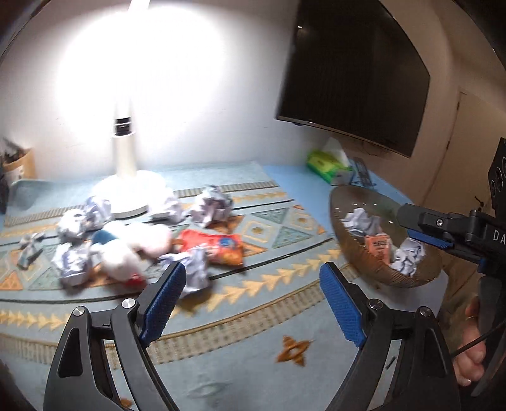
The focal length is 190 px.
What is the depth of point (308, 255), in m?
0.287
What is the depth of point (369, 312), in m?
0.064
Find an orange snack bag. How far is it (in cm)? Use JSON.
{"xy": [376, 244], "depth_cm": 25.4}
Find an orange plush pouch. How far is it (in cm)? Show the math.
Position in the image: (224, 248)
Edges: (180, 244), (242, 250)
Apparent size = √((242 − 180)² + (250 − 244)²) = 62 px
True size ≈ 8.2 cm
Depth = focal length × true size / apparent size = 190 × 8.2 / 62 = 25.1 cm
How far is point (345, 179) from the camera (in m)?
0.542
